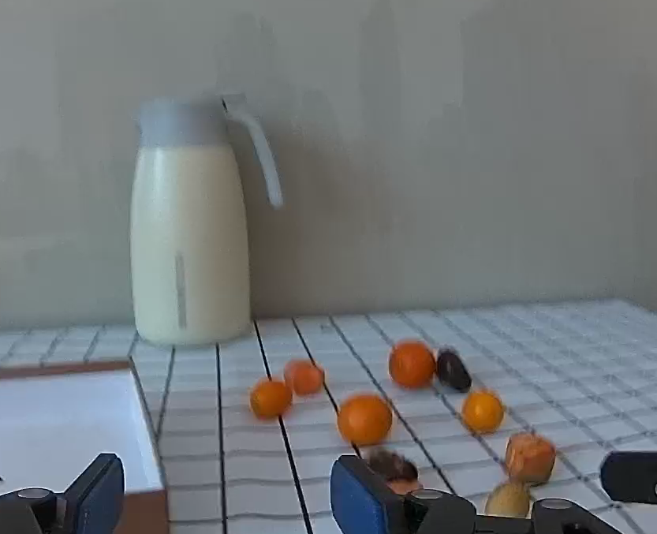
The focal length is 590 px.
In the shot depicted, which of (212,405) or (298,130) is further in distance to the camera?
(298,130)

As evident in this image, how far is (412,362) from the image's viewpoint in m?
0.518

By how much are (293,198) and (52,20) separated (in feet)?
1.313

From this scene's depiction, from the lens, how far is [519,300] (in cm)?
84.6

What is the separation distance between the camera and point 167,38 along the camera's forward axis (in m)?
0.703

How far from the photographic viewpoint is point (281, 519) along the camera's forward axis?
32.2cm

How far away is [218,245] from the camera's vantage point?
25.06 inches

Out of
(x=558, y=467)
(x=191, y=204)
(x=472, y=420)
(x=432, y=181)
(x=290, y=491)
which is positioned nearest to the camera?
(x=290, y=491)

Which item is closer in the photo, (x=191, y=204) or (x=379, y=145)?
(x=191, y=204)

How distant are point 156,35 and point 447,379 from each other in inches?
21.45

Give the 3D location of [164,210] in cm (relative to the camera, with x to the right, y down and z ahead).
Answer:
(-17.4, -6.3, 61.6)

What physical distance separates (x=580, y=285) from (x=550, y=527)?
2.806ft

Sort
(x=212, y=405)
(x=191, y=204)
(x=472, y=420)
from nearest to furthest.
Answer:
(x=472, y=420) < (x=212, y=405) < (x=191, y=204)

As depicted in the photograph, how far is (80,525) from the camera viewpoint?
3.44 inches

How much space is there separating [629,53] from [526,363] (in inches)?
22.89

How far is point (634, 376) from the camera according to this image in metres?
0.555

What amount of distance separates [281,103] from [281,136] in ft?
0.140

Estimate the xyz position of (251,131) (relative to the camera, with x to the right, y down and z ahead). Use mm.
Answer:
(-83, -153, 649)

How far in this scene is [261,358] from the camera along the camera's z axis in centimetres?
61.2

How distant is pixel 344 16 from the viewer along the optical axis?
0.743 metres

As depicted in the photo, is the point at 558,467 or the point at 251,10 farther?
the point at 251,10

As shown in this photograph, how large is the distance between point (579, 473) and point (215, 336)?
415 millimetres

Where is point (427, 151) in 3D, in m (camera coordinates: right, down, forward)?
(0.136, -0.158, 0.789)
